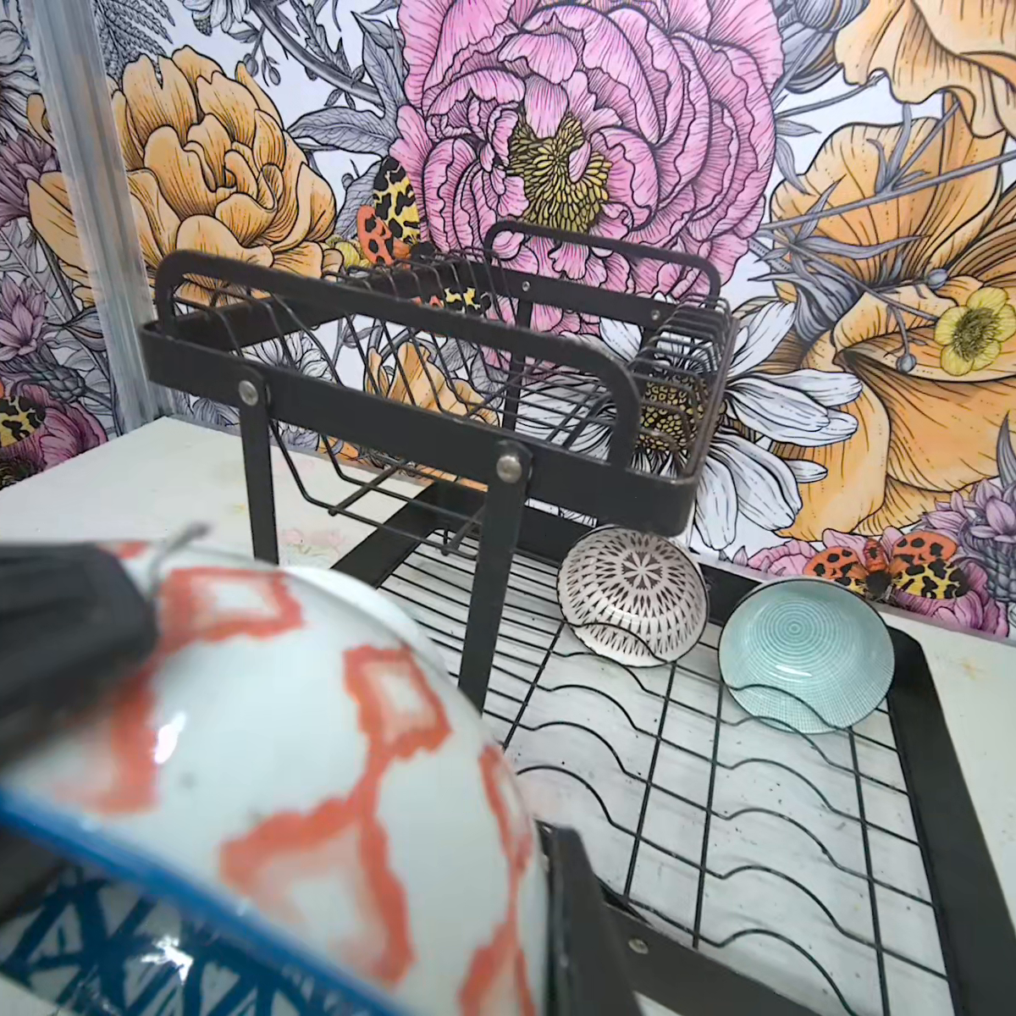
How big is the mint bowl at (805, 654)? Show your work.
Physical size ≈ 10.4 cm
Edge pixels: (776, 725), (839, 586)
Size in the image = √((839 - 776)² + (725 - 586)²) = 153 px
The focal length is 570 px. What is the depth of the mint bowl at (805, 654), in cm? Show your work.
Distance from the camera = focal length · physical size / size in the image = 570 · 10.4 / 153 = 38.7 cm
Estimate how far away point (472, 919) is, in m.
0.060
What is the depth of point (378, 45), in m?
0.498
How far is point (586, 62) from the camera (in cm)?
46.4
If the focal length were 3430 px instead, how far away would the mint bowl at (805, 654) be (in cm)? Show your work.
Distance from the camera = focal length · physical size / size in the image = 3430 · 10.4 / 153 = 233.2 cm
